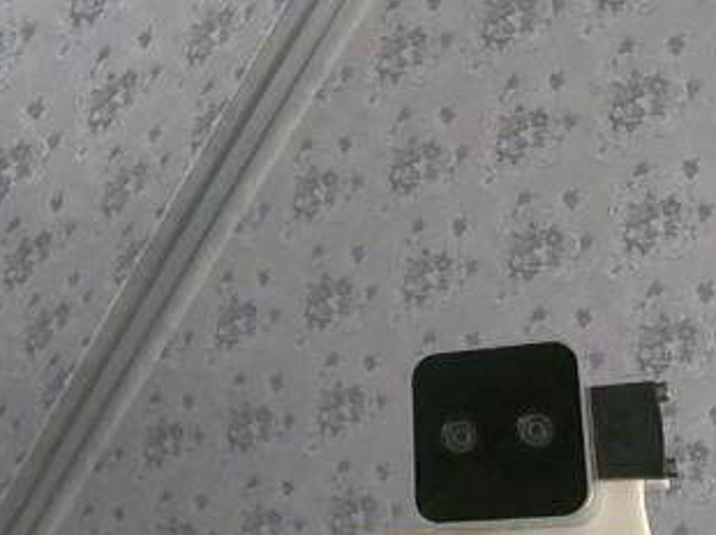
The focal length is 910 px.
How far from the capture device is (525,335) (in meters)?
0.668

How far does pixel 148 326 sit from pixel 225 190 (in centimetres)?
13.7

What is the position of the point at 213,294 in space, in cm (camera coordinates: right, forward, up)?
(-12.1, 78.0, -2.3)

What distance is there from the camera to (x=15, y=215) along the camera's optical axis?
0.618 meters

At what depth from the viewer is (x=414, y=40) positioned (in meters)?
0.701

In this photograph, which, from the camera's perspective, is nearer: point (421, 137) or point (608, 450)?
point (608, 450)

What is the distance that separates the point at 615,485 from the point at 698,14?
49.4cm

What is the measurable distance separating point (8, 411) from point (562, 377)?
2.111 feet

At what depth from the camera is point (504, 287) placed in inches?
26.51

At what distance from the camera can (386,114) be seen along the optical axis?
0.711m

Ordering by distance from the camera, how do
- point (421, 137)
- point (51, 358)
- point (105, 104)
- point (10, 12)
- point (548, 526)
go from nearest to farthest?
point (548, 526), point (10, 12), point (105, 104), point (421, 137), point (51, 358)

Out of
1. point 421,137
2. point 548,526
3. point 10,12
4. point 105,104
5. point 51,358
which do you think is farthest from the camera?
point 51,358

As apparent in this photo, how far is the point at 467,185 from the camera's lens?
0.685 m

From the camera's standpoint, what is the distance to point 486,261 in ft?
2.229

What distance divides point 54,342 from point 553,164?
416mm

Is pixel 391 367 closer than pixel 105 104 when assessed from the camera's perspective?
No

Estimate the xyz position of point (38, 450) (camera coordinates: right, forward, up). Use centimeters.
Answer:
(-27.9, 81.4, -16.2)

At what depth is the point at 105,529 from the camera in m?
0.832

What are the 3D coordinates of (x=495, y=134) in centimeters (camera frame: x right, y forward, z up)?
(10.3, 67.5, 9.9)

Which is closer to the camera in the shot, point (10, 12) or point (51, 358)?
point (10, 12)

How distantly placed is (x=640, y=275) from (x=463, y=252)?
0.441 feet

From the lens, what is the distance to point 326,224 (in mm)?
735

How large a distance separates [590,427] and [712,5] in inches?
19.44
